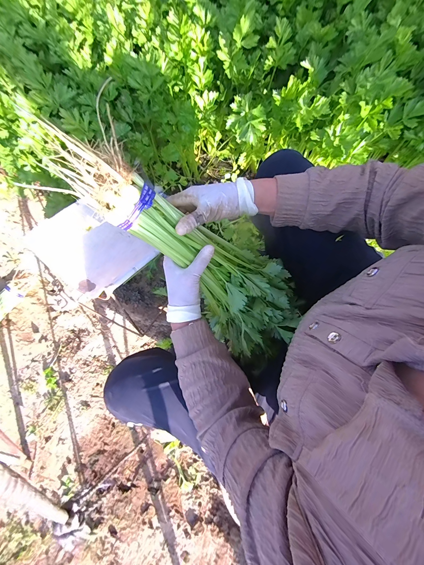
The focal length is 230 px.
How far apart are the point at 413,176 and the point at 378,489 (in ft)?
0.995

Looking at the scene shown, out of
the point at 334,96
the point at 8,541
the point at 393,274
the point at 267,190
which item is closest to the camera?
the point at 393,274

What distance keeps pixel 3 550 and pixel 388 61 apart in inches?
73.96

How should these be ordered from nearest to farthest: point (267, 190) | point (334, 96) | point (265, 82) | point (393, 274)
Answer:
point (393, 274) < point (267, 190) < point (334, 96) < point (265, 82)

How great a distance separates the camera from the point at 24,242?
3.310 feet

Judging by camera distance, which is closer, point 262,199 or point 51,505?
point 262,199

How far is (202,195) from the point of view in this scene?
0.332 m

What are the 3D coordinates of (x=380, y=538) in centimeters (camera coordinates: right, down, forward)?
(9.3, 14.2, 12.9)

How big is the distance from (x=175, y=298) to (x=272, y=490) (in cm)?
24.9

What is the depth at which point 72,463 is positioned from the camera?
87.1cm

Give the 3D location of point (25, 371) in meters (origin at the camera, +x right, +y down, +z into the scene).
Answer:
(-0.757, 0.360, 0.947)

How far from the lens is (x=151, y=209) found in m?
0.301

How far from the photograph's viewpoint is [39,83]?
2.032 feet

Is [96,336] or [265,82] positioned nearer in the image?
[265,82]

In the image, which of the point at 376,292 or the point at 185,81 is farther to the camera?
the point at 185,81

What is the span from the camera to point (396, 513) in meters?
0.128

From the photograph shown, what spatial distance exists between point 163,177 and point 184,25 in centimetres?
44.0

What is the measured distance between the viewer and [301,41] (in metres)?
0.636

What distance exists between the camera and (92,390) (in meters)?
0.894

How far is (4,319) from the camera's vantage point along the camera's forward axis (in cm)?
101.7

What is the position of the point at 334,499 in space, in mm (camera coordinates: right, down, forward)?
(82, 145, 156)

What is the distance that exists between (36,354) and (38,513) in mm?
563

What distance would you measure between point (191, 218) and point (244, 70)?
64.3 centimetres
